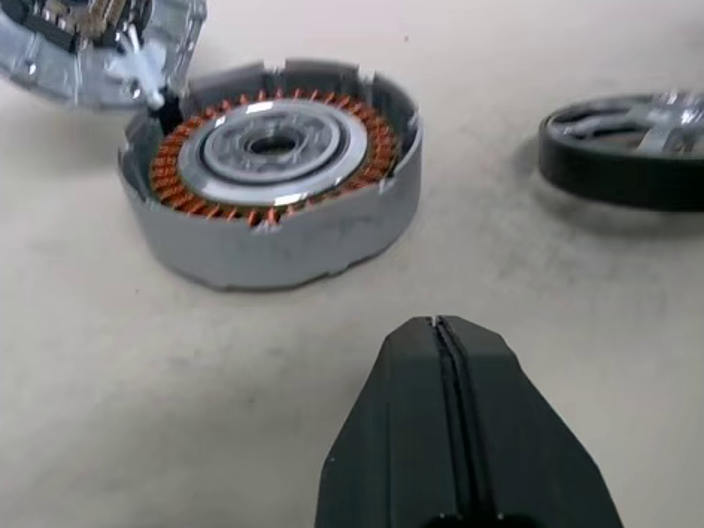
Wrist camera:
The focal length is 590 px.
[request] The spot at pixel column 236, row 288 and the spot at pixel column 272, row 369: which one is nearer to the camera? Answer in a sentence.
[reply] Of the spot at pixel column 236, row 288 and the spot at pixel column 272, row 369, the lower depth value goes to the spot at pixel column 272, row 369.
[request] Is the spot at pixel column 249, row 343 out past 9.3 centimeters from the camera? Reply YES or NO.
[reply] YES
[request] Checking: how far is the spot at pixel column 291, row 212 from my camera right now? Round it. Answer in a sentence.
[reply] The z-distance from the camera to the spot at pixel column 291, row 212 is 16 centimeters.
